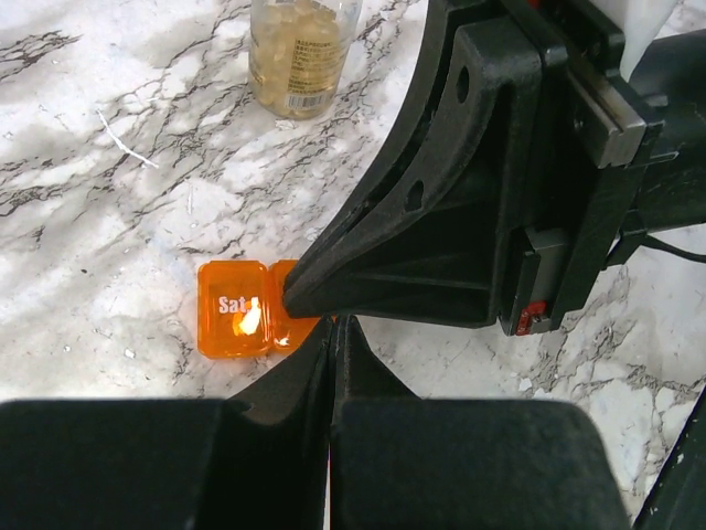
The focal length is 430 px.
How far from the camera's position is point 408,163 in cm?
12.9

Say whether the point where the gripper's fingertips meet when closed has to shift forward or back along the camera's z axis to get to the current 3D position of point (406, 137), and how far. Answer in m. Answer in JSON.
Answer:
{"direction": "back", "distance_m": 0.021}

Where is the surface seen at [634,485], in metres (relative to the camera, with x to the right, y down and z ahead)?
(0.142, 0.109, 0.218)

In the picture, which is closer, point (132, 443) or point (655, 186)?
point (132, 443)

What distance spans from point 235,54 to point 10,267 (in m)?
0.159

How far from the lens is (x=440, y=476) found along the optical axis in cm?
3.0

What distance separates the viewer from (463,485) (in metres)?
0.030

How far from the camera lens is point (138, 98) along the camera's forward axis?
0.725ft

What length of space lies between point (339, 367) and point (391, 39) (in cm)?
25.9

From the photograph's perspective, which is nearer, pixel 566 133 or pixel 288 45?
pixel 566 133

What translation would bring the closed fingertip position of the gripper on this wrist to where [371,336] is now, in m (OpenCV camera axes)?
(0.014, 0.013, 0.060)

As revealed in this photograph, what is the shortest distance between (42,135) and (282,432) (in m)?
0.227

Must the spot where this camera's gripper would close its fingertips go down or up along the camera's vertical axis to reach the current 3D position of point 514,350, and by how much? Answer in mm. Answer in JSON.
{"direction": "down", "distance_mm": 23}

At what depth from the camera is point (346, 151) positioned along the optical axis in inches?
9.60

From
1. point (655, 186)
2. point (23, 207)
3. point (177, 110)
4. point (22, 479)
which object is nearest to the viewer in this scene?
point (22, 479)

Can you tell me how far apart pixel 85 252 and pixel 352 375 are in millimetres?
156

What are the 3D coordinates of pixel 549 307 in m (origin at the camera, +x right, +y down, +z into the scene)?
(0.061, 0.012, 0.136)

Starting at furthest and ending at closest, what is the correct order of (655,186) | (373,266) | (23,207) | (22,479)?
1. (23,207)
2. (373,266)
3. (655,186)
4. (22,479)

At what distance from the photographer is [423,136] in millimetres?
124

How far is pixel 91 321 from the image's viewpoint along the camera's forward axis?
0.179 m

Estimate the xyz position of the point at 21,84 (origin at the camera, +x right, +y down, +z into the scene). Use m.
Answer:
(-0.162, -0.090, 0.207)

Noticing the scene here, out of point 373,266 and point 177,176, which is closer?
point 373,266

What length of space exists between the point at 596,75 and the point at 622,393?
208mm

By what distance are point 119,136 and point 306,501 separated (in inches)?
8.22

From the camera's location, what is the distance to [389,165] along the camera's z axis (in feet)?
0.442

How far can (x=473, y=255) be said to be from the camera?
0.142 meters

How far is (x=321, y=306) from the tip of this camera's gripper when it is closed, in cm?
1.8
